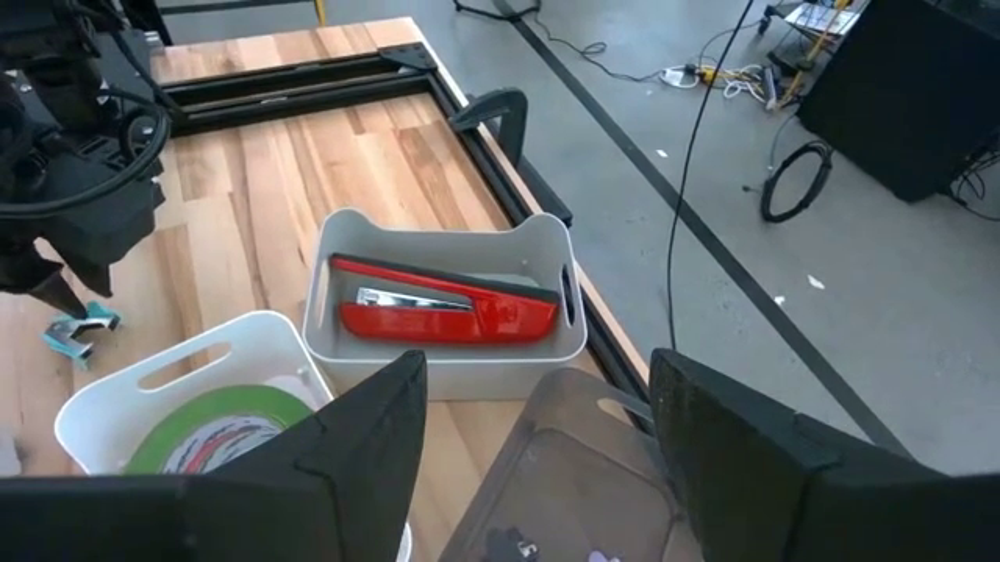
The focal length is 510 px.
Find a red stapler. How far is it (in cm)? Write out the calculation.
Location: (508, 314)
Edge pixels: (357, 296), (551, 328)
Apparent size = sqrt((551 - 357)**2 + (328 - 296)**2) = 197 px
Physical size ~ 15.7 cm
Distance = focal length * physical size / apparent size = 510 * 15.7 / 197 = 40.6 cm
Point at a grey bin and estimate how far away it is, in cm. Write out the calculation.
Location: (522, 256)
Edge pixels: (443, 399), (447, 232)
Apparent size = sqrt((447 - 443)**2 + (399 - 232)**2) = 167 px
Physical size ~ 14.2 cm
Distance = focal length * physical size / apparent size = 510 * 14.2 / 167 = 43.4 cm
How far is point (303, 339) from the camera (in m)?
0.33
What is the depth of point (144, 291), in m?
0.43
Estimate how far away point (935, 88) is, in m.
1.72
